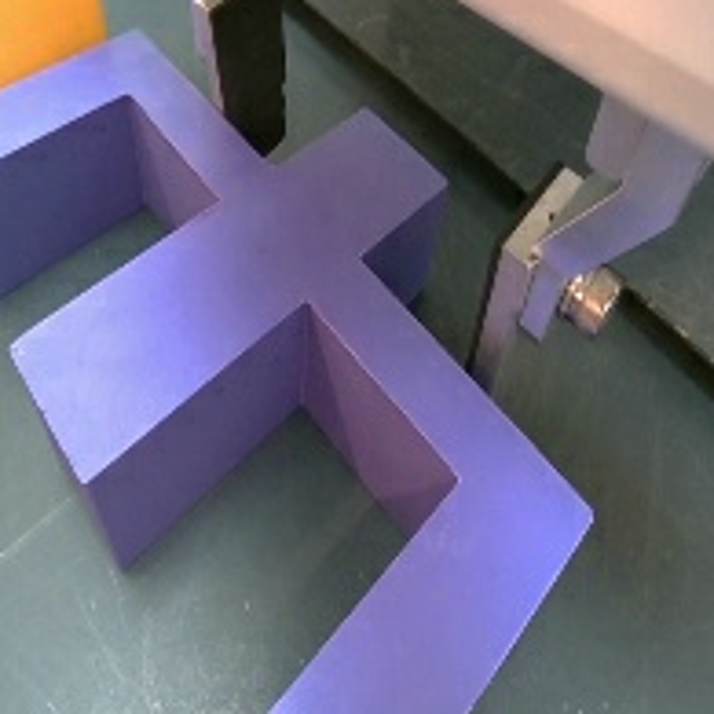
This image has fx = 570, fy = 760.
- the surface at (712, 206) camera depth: 0.156 meters.
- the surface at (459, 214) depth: 0.186 meters.
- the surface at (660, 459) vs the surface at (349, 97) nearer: The surface at (660, 459).
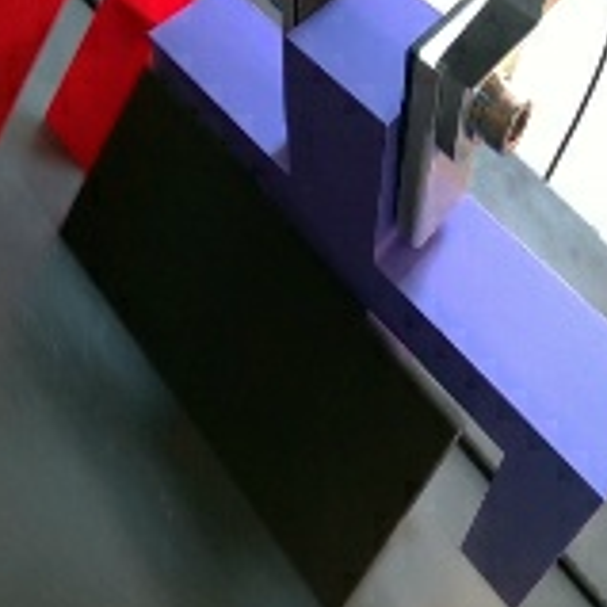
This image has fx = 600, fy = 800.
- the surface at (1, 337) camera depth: 0.136 meters.
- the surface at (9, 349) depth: 0.135 meters.
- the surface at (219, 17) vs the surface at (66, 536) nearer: The surface at (66, 536).
